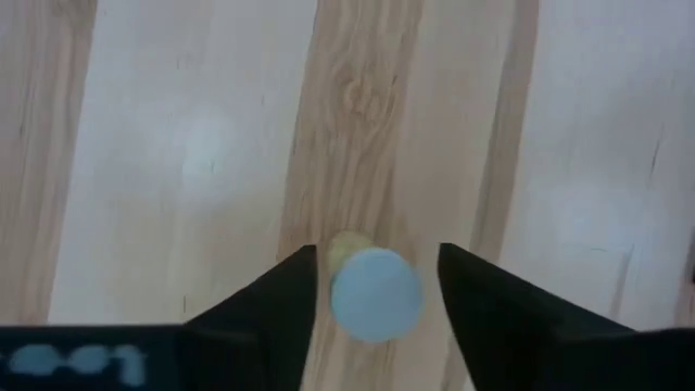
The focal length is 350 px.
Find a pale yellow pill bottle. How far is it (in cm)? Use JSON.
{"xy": [373, 288], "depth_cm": 10.4}
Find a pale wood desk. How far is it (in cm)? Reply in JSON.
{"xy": [163, 163], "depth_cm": 15.1}
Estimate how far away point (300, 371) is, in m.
0.086
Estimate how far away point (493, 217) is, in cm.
17.5
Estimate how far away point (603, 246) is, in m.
0.185
